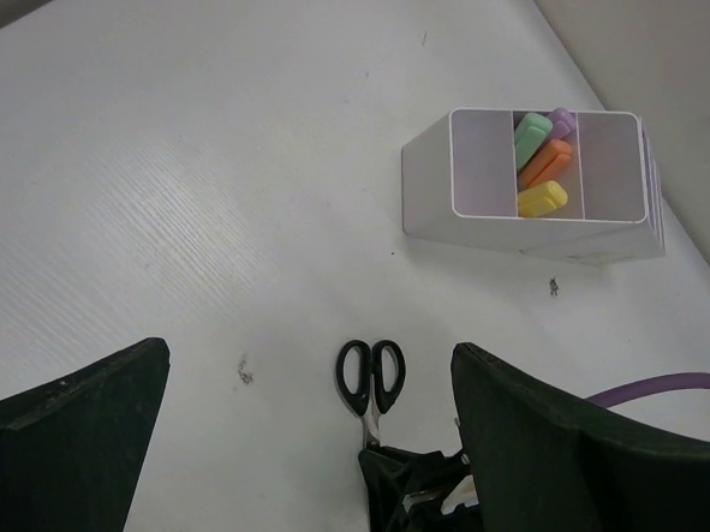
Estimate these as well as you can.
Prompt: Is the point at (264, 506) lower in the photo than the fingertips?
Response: Yes.

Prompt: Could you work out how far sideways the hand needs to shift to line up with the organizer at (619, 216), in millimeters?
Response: Right: 250 mm.

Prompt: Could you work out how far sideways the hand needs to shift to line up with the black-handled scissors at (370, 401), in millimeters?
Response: Right: 43 mm.

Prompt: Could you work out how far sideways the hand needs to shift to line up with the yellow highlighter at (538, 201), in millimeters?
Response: Right: 166 mm.

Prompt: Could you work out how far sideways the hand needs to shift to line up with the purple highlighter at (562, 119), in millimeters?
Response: Right: 195 mm.

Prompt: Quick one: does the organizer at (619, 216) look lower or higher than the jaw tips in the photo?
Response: Higher.

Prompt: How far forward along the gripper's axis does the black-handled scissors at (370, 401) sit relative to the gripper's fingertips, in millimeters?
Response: 98 mm.

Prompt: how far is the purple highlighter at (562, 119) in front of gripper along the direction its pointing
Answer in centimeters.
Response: 26.5 cm.

